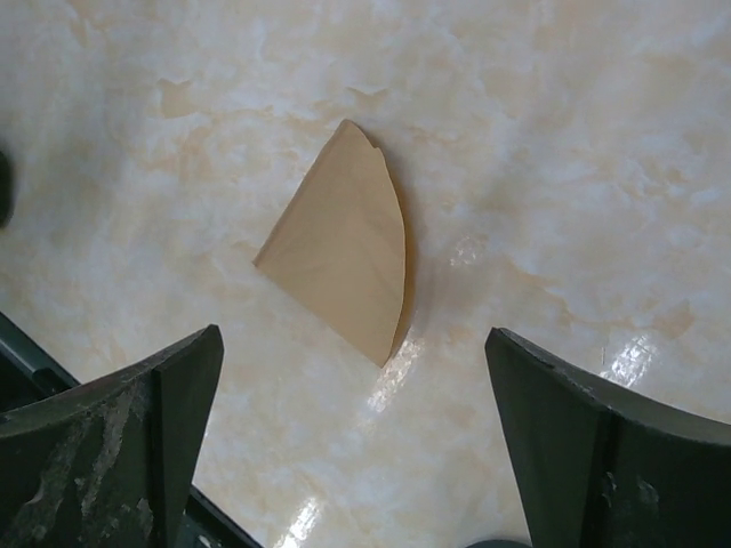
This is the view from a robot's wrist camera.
The depth of the surface at (165, 58) is 326 millimeters.
Looking through the camera, the surface at (49, 308) is about 375 millimeters away.
The z-distance from the camera to the surface at (38, 493) is 64 millimeters.
The estimated depth of the surface at (125, 87) from the camera is 339 millimeters.
The actual distance between the surface at (125, 87) and the surface at (165, 58) is close to 42 millimeters.
